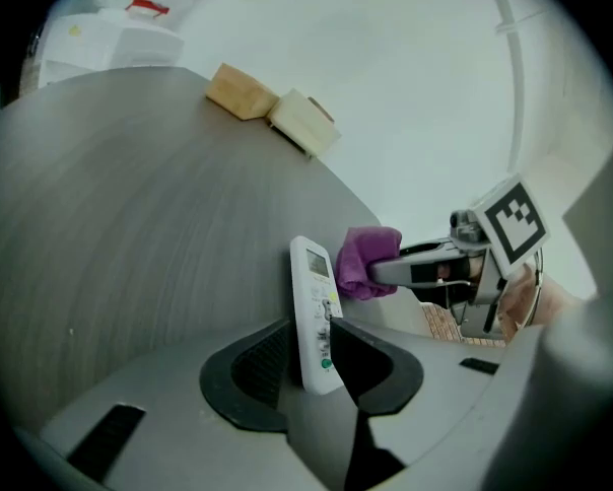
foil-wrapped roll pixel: Not in frame.
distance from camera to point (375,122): 49.4 cm.
